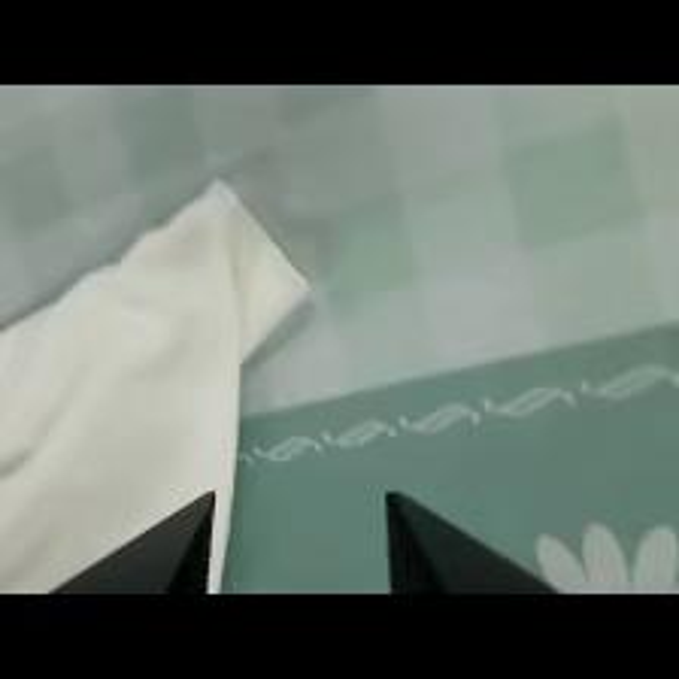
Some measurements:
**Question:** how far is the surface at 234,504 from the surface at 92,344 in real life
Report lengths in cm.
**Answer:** 10.8 centimetres

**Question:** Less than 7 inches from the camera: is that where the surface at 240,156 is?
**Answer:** no

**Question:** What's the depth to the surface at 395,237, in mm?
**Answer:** 285 millimetres

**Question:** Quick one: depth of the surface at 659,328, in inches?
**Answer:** 9.9 inches

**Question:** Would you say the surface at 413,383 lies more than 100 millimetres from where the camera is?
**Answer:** yes

